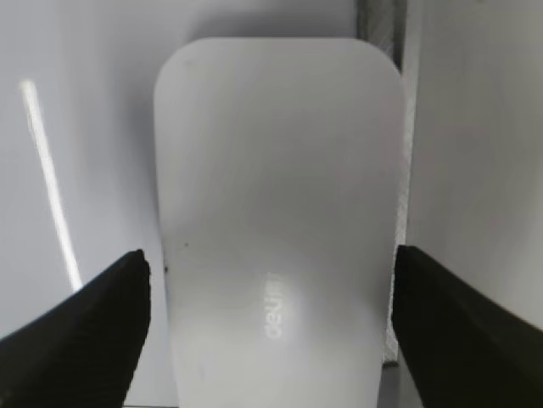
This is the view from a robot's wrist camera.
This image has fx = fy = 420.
**Question:** is the camera less than 20 centimetres away from the eraser located at (277, 221)
(yes/no)
**Answer:** yes

**Question:** Camera-to-point at (424, 220) range?
**Answer:** 14.8 centimetres

**Question:** depth of the point at (148, 50)
**Answer:** 13.0 centimetres

